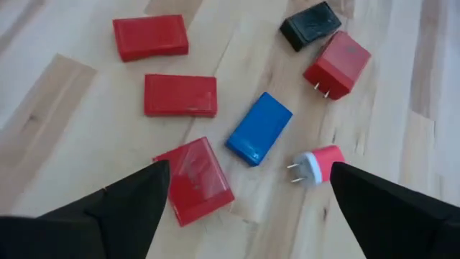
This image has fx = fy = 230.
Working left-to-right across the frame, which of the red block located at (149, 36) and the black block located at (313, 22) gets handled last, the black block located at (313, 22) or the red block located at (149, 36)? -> the black block
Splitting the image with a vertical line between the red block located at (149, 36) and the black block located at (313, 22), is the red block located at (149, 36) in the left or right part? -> left
